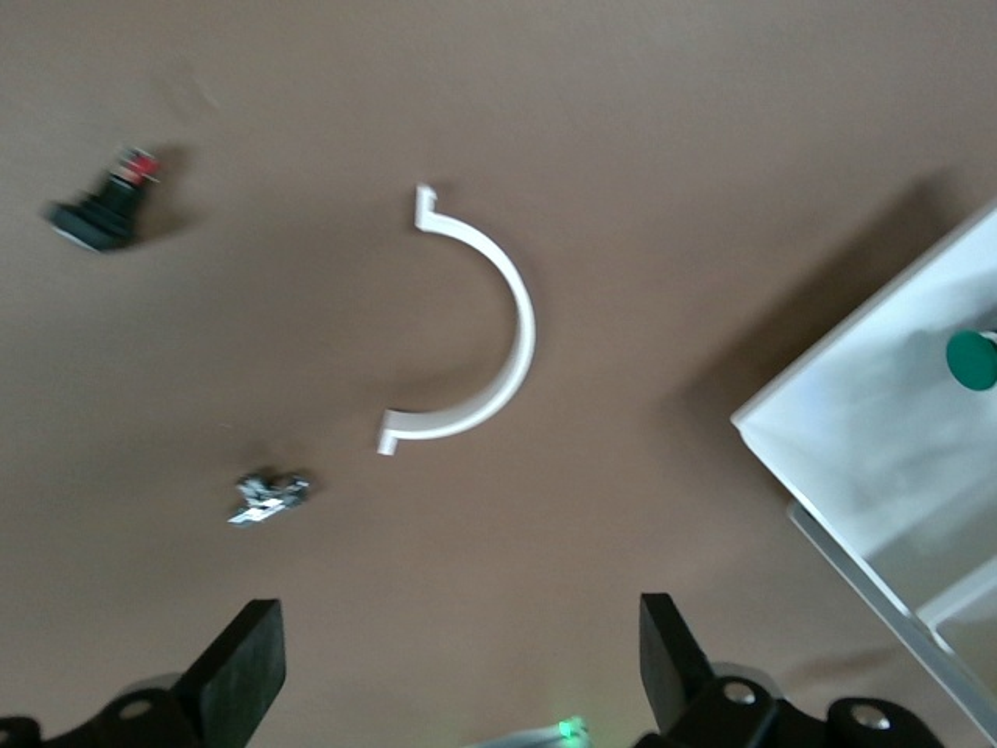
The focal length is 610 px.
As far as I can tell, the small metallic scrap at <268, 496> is 46cm from the camera.
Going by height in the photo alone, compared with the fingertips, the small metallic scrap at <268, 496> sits higher.
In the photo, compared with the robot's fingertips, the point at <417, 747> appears lower.
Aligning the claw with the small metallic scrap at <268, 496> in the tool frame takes 17cm left and 5cm down.
